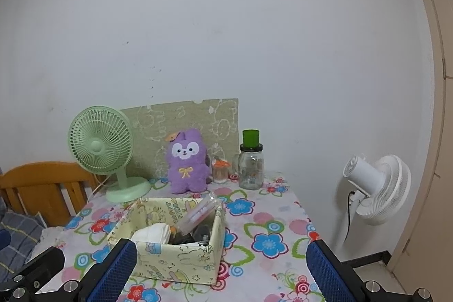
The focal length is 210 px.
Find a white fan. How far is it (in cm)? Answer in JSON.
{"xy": [383, 184], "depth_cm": 60.1}
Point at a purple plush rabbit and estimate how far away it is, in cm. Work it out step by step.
Location: (189, 171)
Endpoints: (167, 162), (205, 159)
Span in the image = √((205 − 167)² + (162 − 159)²) = 38 px
Physical span ≈ 12.6 cm
Depth = focal length × physical span ÷ span in the image = 210 × 12.6 ÷ 38 = 69.6 cm
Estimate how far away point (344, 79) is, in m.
0.649
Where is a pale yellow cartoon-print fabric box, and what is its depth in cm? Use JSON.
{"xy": [193, 263], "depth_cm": 32.2}
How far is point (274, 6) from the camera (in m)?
0.539
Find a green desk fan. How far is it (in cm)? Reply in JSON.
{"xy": [99, 132], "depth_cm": 50.5}
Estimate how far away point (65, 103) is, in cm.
66.1
